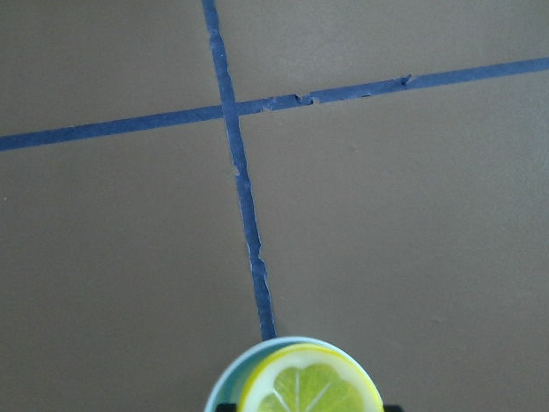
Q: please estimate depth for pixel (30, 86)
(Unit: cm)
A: 27.5 cm
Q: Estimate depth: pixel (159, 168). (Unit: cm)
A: 27.1 cm
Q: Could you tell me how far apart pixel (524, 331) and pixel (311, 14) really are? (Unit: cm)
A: 26.5 cm
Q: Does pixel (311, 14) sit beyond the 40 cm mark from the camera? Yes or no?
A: no
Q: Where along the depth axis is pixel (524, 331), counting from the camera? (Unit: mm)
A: 266 mm
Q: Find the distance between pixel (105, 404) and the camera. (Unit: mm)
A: 240 mm
